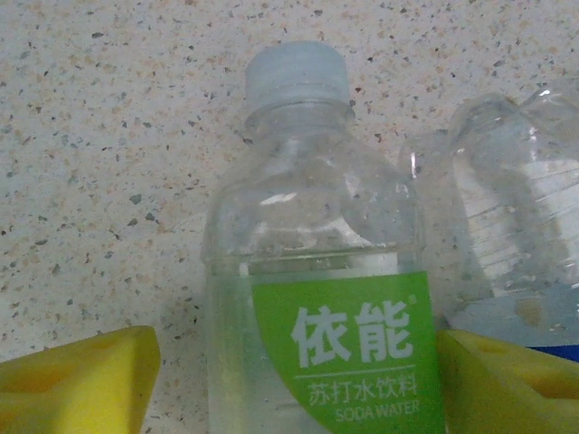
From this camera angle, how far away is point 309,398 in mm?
73

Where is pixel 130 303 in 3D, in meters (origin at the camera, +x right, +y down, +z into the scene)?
(-0.058, 0.032, 0.128)

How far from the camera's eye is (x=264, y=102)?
106 millimetres

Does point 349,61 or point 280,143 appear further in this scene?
point 349,61

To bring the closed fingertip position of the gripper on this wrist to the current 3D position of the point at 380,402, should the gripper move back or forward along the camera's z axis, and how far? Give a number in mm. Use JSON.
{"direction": "back", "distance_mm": 20}

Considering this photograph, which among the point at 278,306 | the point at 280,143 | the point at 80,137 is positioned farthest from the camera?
the point at 80,137

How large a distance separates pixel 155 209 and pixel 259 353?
0.078 meters

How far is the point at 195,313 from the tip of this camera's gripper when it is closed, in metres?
0.050

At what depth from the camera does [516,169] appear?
141 millimetres

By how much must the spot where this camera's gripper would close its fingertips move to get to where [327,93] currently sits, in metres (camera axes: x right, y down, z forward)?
(0.009, -0.068, 0.003)

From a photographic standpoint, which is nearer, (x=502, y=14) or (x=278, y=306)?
(x=278, y=306)

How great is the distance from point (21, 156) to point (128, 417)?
0.358 feet

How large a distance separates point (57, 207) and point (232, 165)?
0.068 meters

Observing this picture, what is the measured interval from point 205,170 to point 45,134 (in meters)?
0.064

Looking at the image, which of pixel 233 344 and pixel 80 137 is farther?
pixel 80 137

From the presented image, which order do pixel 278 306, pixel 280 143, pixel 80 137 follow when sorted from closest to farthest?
pixel 278 306, pixel 280 143, pixel 80 137

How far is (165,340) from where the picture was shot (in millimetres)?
127

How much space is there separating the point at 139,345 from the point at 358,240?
58 millimetres

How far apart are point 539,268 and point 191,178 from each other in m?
0.140

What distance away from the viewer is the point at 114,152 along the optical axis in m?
0.135

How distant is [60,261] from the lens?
12.9 cm

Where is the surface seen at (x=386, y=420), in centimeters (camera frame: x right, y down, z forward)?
(2.0, 4.3, 7.3)

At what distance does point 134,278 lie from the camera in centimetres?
12.9

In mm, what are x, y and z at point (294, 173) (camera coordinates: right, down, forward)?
(1, -11, 86)

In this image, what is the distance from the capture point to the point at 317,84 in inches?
3.79

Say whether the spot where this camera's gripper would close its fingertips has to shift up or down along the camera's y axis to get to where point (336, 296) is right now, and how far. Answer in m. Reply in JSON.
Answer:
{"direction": "up", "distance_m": 0.017}

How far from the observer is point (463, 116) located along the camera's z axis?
143mm
